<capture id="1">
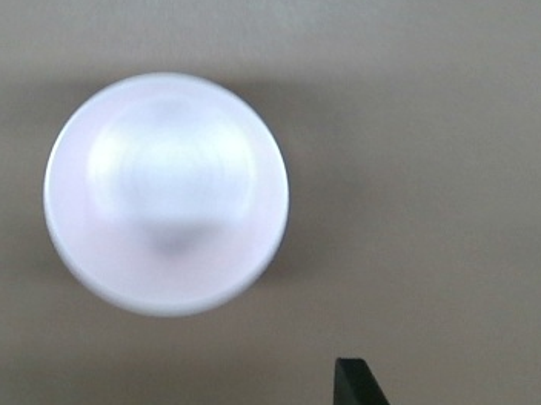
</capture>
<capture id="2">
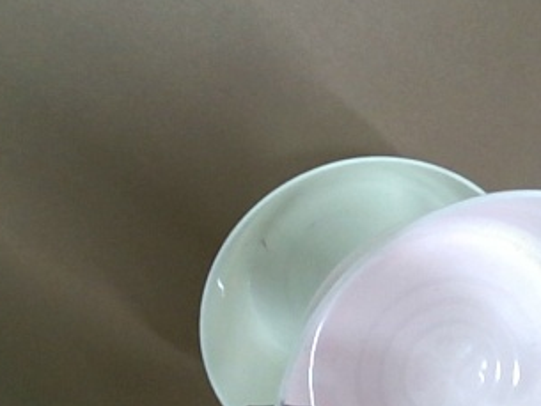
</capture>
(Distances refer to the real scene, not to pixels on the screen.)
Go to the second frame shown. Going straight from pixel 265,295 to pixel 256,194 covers 4.0 cm.
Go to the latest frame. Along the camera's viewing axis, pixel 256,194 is 27.3 cm out.
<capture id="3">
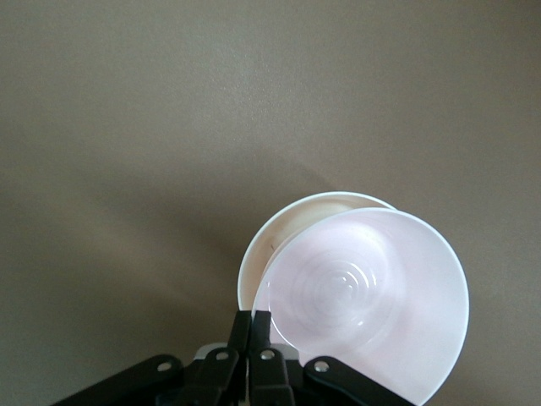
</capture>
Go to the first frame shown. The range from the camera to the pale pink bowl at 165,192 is 32.8 cm.
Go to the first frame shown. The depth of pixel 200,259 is 32.6 cm.
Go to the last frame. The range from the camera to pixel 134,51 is 21.4 cm.
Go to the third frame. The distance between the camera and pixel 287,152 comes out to 22.9 cm.
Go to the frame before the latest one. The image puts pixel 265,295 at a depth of 27.5 cm.
